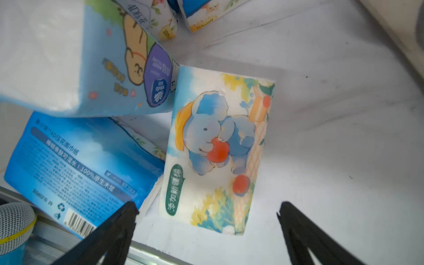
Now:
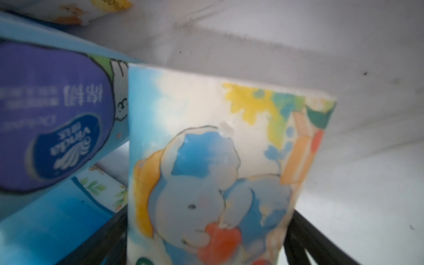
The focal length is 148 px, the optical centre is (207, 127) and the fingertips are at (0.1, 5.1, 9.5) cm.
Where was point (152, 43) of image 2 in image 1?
[186, 56]
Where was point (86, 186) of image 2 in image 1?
[135, 139]
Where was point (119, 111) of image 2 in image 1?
[171, 86]
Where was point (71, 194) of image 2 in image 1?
[129, 139]
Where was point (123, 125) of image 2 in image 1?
[171, 94]
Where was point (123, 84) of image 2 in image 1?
[174, 73]
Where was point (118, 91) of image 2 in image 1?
[173, 75]
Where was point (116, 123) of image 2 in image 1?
[169, 92]
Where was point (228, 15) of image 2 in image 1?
[228, 44]
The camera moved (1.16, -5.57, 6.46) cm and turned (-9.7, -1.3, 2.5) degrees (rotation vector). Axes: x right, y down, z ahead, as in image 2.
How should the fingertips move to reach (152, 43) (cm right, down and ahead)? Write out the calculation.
Match in image 1: (186, 56)
Lens distortion: small
Without the rotation = (186, 56) rotated by (9.7, 1.3, -2.5) degrees = (183, 23)
Shift in x = 183 − 152 = 31 px
Pixels from centre = 183 − 207 = -24 px
Depth = (focal length × move right − pixels from centre × move ahead) / shift = (148 × 1.16 − (-24) × 6.46) / 31 = (171.68 − (-155.04)) / 31 = 326.72 / 31 = 10.5 cm
Right of the camera ≈ -3.9 cm
Down from the camera ≈ -5.5 cm
Offset = (right, down, depth) − fingertips = (-3.9, -5.5, 10.5) − (0.1, 5.1, 9.5) = (-4.0, -10.6, 1.0) cm
Between the fingers? no
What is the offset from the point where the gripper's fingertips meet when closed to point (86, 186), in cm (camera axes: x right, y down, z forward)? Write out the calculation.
Match in image 1: (135, 139)
Lens distortion: small
Without the rotation = (135, 139) rotated by (9.7, 1.3, -2.5) degrees = (139, 117)
Shift in y = 117 − 186 = -69 px
Pixels from centre = 117 − 127 = -10 px
Depth = (focal length × move down − pixels from centre × move ahead) / shift = (148 × (-5.57) − (-10) × 6.46) / (-69) = (-824.36 − (-64.6)) / (-69) = -759.76 / (-69) = 11.0 cm
Right of the camera ≈ -9.0 cm
Down from the camera ≈ 4.1 cm
Offset = (right, down, depth) − fingertips = (-9.0, 4.1, 11.0) − (0.1, 5.1, 9.5) = (-9.1, -1.0, 1.5) cm
Between the fingers? no
